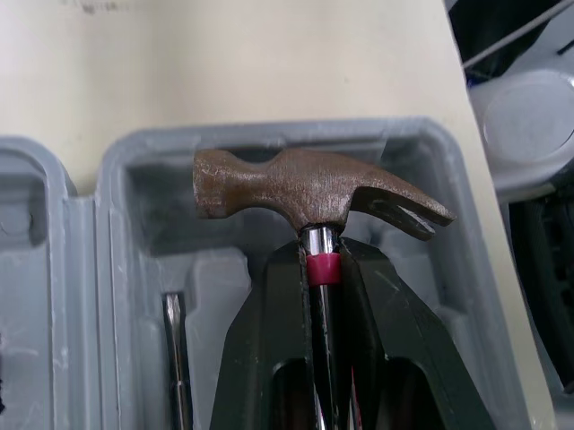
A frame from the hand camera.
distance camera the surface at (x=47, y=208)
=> 3.6 inches
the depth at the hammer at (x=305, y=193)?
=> 3.8 inches
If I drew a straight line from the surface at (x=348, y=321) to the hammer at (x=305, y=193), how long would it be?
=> 1.4 inches
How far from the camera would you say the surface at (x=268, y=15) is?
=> 5.5 inches
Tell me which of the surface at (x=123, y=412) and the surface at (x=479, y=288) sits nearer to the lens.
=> The surface at (x=123, y=412)
